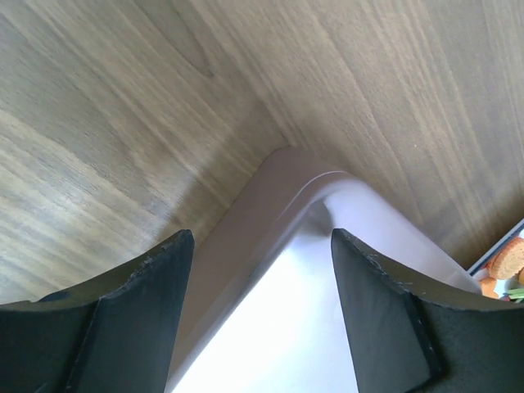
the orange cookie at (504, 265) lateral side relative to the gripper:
right
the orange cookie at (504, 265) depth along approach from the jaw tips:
6.9 cm
